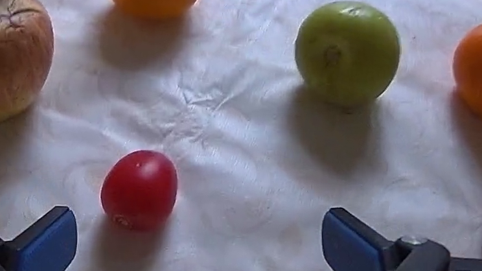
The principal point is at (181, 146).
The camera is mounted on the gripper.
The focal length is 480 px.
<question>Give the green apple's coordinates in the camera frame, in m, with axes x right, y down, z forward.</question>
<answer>(0.069, -0.022, 0.211)</answer>
